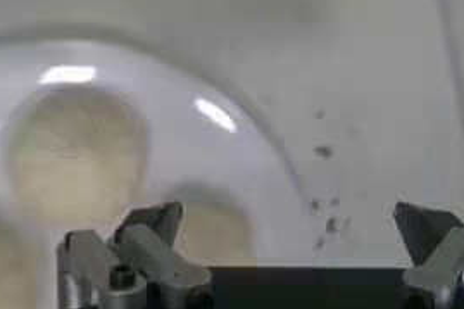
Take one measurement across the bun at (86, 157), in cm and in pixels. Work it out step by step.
Real size ≈ 8.3 cm
Edge pixels: (6, 157), (147, 157)
Size in pixels = 147 − 6 = 141 px
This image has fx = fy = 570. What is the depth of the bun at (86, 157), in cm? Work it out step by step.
Distance from the camera = focal length × real size ÷ size in pixels = 570 × 8.3 ÷ 141 = 33.6 cm
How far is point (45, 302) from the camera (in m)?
0.325
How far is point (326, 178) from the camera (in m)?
0.403
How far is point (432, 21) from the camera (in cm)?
46.4
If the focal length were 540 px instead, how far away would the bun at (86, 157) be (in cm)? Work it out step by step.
Distance from the camera = focal length × real size ÷ size in pixels = 540 × 8.3 ÷ 141 = 31.8 cm
